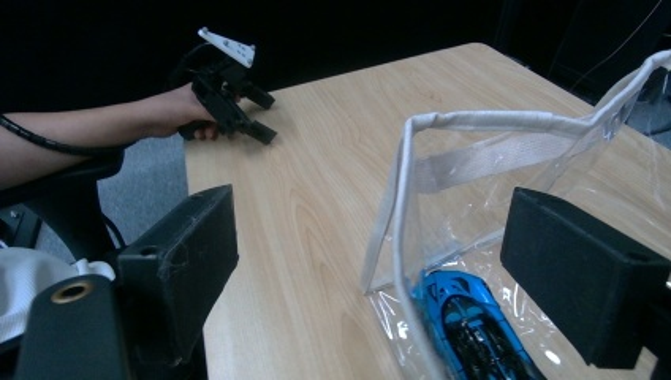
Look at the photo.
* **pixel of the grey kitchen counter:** Not in this picture.
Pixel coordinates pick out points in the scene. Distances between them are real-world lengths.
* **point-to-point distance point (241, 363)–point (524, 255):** 276mm.
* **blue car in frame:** Yes.
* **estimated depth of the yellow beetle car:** Not in frame.
